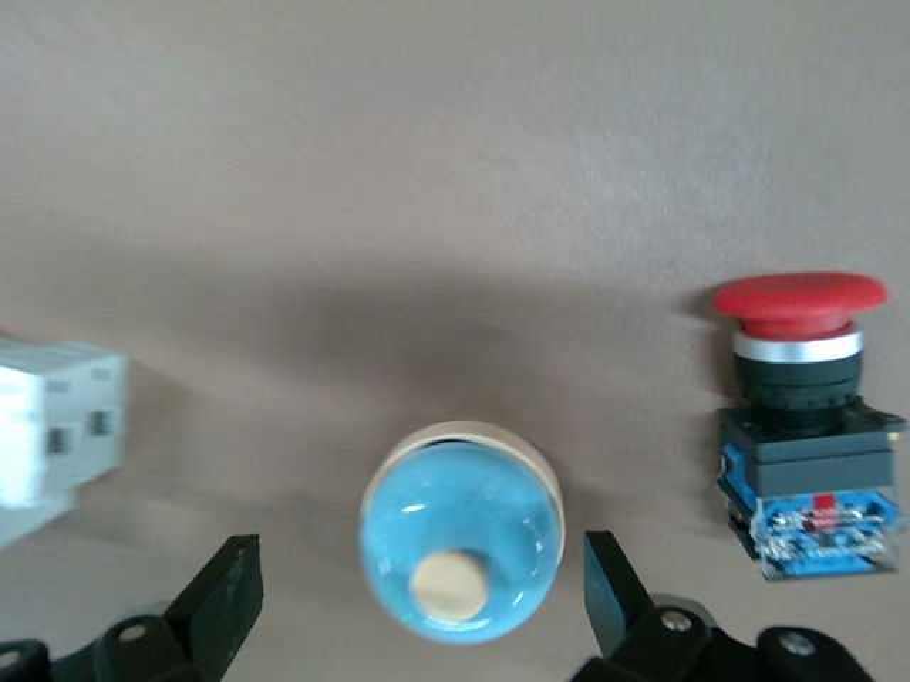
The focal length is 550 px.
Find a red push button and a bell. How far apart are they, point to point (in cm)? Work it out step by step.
Red push button: pixel (808, 414), depth ≈ 13.9 cm
Bell: pixel (464, 547), depth ≈ 14.3 cm
Gap in the image plane ≈ 9.4 cm
Depth gap = 14.3 − 13.9 = 0.4 cm
Straight-line distance = √(gap in the image plane² + depth gap²) = √(9.4² + 0.4²) = 9.4 cm
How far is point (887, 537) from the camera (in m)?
0.140
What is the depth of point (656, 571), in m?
0.178
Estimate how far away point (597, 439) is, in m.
0.173
